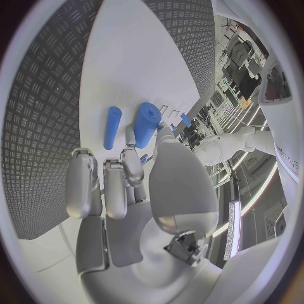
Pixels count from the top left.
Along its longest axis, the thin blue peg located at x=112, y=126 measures 5.0 cm.
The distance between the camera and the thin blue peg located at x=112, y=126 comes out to 8.5 cm.
